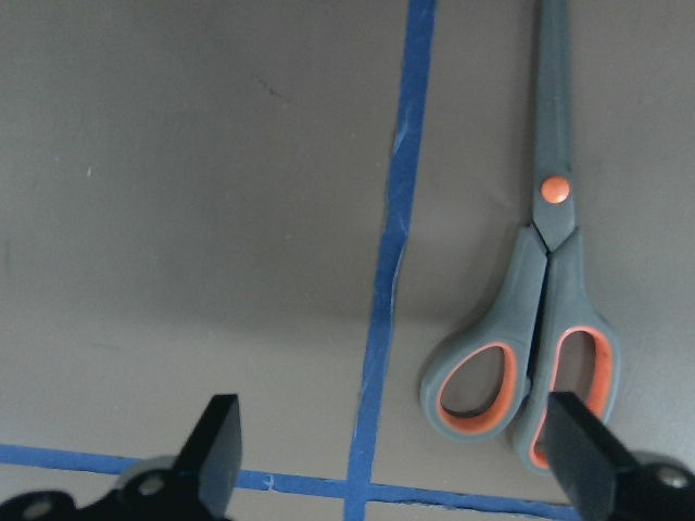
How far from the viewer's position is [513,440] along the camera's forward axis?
214 millimetres

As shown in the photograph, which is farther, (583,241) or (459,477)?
(459,477)

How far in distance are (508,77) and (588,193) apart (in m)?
0.054

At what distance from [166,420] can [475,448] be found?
13.5 cm

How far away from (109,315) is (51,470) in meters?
0.082

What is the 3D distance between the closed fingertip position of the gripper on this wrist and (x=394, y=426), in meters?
0.058

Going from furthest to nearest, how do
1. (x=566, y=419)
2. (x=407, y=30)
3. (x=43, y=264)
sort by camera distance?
(x=43, y=264) > (x=407, y=30) > (x=566, y=419)

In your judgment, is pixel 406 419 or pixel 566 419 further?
pixel 406 419

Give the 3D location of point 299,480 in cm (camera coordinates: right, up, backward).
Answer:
(-2.4, -9.8, -22.3)

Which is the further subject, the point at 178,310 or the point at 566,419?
the point at 178,310

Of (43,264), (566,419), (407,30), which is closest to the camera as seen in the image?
(566,419)

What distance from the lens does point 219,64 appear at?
18.6 cm

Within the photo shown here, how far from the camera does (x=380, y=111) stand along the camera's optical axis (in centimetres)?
18.9

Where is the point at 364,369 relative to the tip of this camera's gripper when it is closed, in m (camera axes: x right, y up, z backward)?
(-0.007, 0.012, -0.051)

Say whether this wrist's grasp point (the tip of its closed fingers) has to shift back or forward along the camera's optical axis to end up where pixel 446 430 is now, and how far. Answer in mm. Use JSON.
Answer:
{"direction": "forward", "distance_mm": 48}

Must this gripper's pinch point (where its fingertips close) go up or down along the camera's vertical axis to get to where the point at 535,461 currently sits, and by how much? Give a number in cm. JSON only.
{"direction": "down", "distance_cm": 2.7}

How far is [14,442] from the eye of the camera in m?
0.223

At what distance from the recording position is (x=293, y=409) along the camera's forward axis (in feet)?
0.709

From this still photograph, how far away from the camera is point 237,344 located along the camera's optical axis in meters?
0.210

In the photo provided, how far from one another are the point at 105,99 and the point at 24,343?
0.358 feet

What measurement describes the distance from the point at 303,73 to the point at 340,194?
1.85 inches

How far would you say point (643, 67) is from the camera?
0.603ft

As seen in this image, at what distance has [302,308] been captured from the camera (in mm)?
206

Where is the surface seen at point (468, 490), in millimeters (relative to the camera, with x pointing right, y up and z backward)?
(52, -103, -223)

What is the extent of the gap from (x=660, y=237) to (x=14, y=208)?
256 millimetres

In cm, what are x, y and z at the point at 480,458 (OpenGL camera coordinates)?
(5.6, -8.7, -21.9)

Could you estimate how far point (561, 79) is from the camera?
0.184 metres
